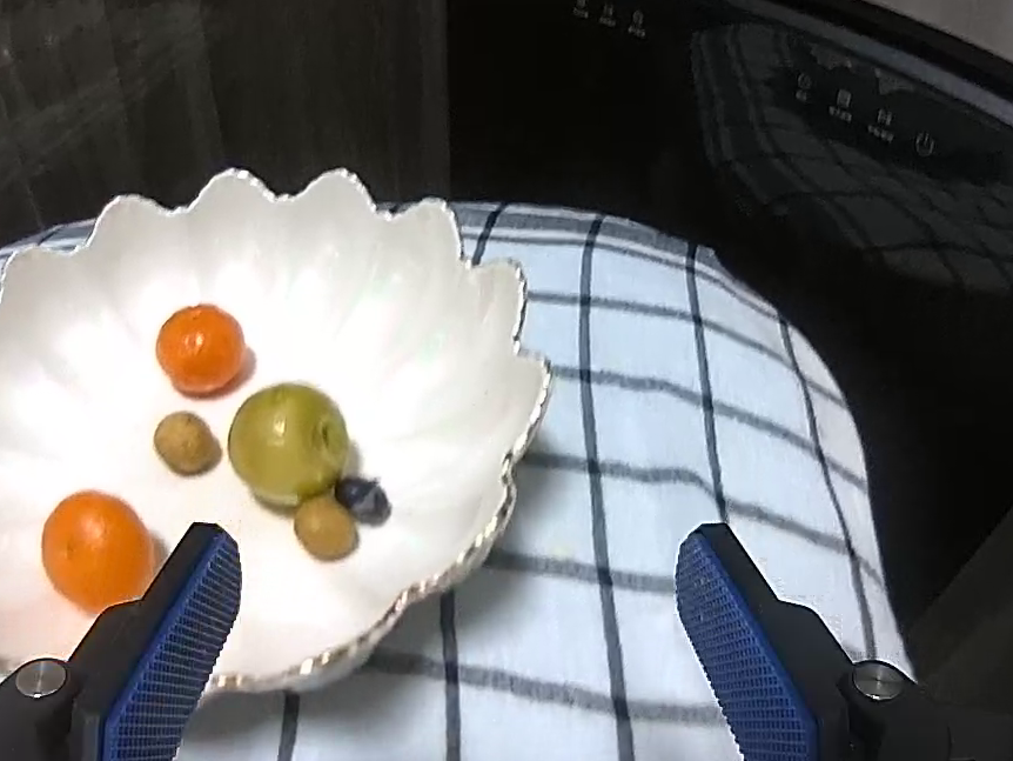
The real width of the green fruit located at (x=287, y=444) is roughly 4.7 centimetres.
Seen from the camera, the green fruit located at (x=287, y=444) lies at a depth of 26.3 centimetres.
